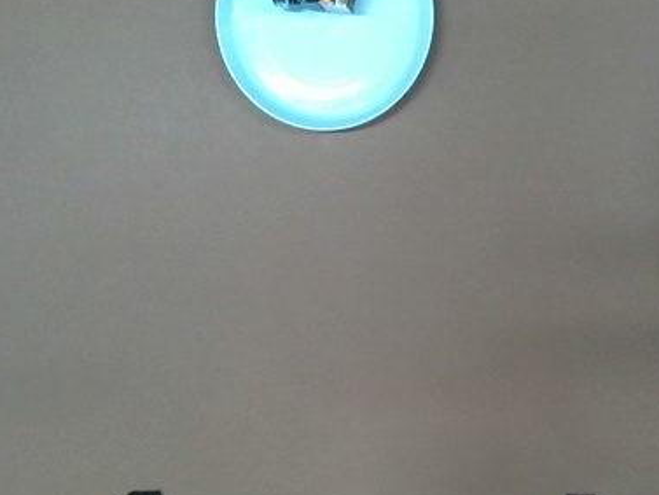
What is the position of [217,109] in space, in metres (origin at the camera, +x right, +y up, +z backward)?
(-0.098, 0.122, -0.624)

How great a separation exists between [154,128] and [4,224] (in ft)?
0.576

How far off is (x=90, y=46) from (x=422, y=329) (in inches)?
15.41

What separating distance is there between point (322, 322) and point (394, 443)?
0.135 meters

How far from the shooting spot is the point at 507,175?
23.07 inches

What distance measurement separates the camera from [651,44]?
1.805 feet

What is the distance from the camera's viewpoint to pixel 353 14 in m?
0.588

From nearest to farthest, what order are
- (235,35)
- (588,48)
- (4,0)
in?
(588,48) < (235,35) < (4,0)

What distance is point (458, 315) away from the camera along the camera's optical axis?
61.0 cm

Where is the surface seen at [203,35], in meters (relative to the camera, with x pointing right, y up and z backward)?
(-0.108, 0.185, -0.617)

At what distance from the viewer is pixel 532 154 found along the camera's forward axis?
0.580m

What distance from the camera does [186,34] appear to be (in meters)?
0.620

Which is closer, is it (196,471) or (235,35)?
(235,35)

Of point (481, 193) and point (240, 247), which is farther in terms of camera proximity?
point (240, 247)

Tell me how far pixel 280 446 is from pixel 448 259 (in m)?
0.245

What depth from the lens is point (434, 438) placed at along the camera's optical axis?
24.82 inches

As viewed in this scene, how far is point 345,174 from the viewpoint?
2.006 ft

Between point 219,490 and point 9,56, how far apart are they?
0.449 m

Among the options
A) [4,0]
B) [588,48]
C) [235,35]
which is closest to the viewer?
[588,48]

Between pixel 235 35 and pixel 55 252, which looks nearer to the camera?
pixel 235 35

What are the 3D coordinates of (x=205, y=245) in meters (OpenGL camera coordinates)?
(-0.112, 0.001, -0.643)

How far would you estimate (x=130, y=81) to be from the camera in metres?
0.635

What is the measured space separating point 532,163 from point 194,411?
1.296 feet
